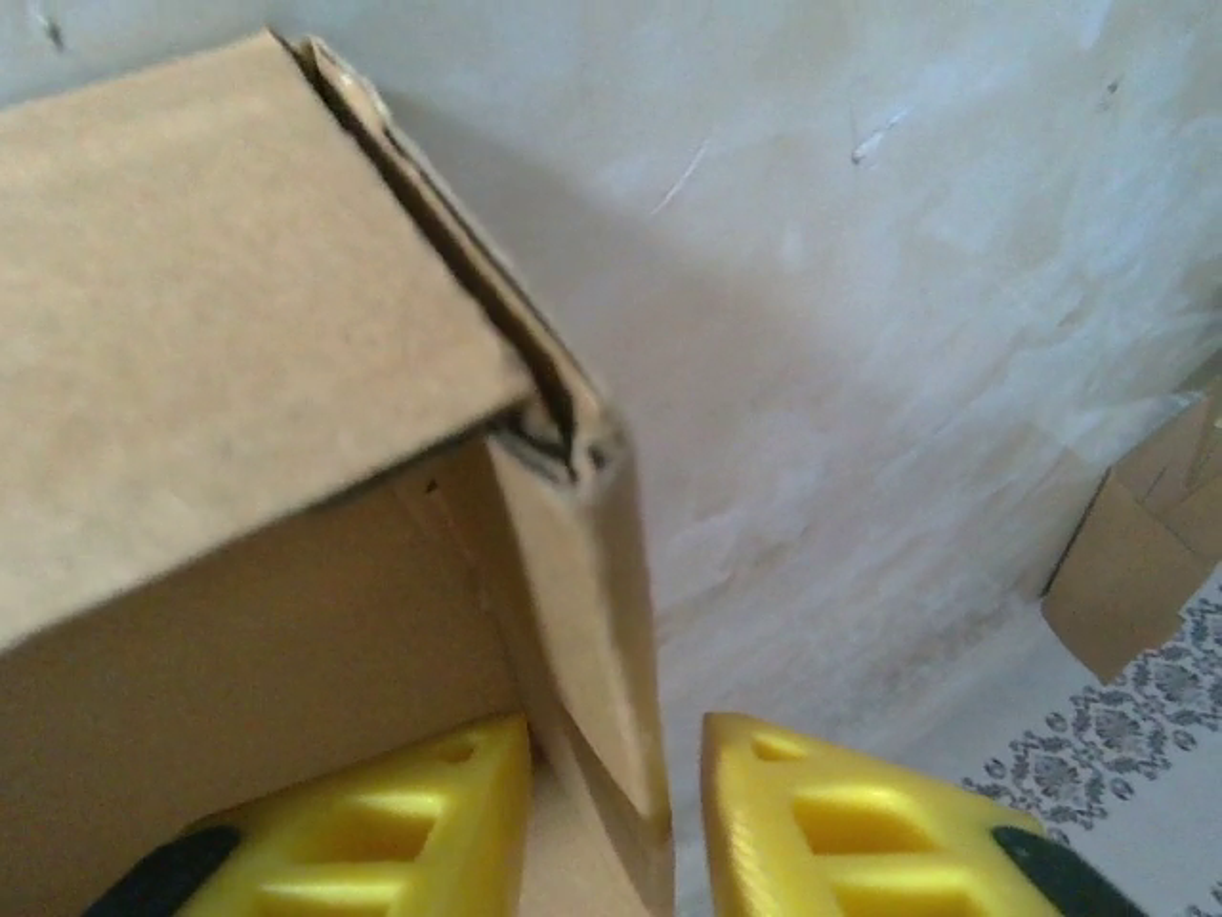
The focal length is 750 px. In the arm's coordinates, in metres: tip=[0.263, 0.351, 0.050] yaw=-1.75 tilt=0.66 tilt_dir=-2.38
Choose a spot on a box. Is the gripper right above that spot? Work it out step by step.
Box: at (371, 606)
Where the gripper would land: (495, 563)
Offset right in the image ≈ -0.018 m
Offset up in the image ≈ 0.001 m
Image right, in the arm's axes = (cos(yaw), sin(yaw)) = (cos(-1.75), sin(-1.75)) = (-0.178, -0.984)
Image up, in the arm's axes = (-sin(yaw), cos(yaw)) = (0.984, -0.178)
Move = offset right * image right + offset up * image up = -0.018 * (-0.178, -0.984) + 0.001 * (0.984, -0.178) = (0.004, 0.018) m
New position = tip + move = (0.263, 0.351) + (0.004, 0.018) = (0.267, 0.369) m
Distance to move = sqrt(0.004^2 + 0.018^2) = 0.018 m
Lined up (within 0.02 m)? 0.018 < 0.02, so yes
